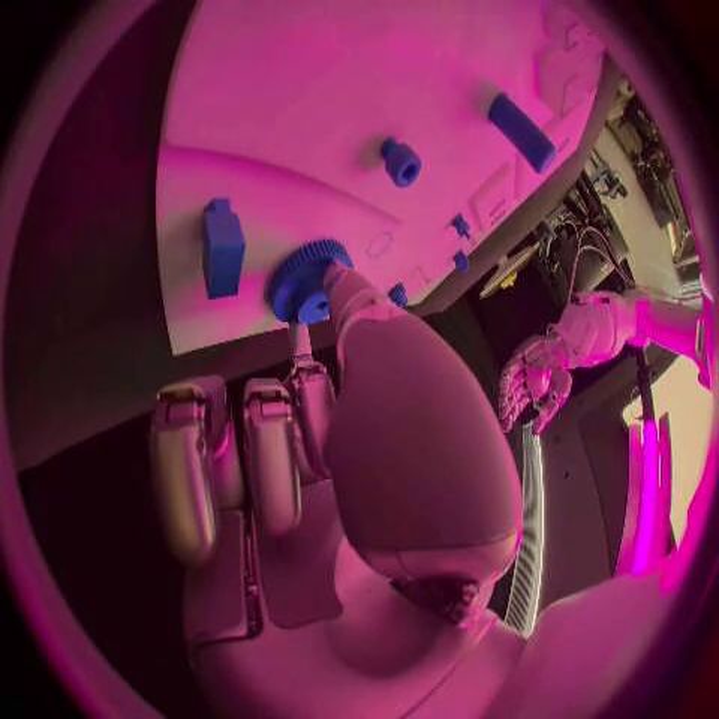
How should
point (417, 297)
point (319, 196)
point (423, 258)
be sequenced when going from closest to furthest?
point (319, 196), point (423, 258), point (417, 297)

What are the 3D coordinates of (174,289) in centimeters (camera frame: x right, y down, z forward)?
(-8.8, -2.7, 7.4)

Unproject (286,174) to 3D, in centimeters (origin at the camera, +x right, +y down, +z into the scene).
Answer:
(-2.8, -6.2, 6.9)

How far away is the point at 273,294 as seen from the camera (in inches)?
4.58

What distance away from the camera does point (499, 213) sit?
199 millimetres

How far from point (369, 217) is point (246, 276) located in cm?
8.2

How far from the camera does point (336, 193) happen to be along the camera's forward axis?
9.1 centimetres

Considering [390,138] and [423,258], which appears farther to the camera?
[423,258]

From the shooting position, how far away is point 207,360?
147 mm

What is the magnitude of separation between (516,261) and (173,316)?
175.6 cm

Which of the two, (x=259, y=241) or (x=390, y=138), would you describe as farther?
(x=259, y=241)

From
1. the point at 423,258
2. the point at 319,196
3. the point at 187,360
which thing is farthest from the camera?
the point at 423,258

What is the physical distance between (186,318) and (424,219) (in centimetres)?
18.5

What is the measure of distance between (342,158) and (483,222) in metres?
0.226

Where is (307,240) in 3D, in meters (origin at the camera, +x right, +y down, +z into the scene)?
(-0.027, -0.055, 0.108)

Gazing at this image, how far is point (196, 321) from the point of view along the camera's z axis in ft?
0.332

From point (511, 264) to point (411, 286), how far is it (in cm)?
148.7

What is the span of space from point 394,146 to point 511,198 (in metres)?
0.243

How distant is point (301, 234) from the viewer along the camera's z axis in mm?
102

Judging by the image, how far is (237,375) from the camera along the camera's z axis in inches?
8.26

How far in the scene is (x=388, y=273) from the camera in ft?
0.672

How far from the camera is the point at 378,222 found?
0.129 metres

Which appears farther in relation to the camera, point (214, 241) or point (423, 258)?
point (423, 258)
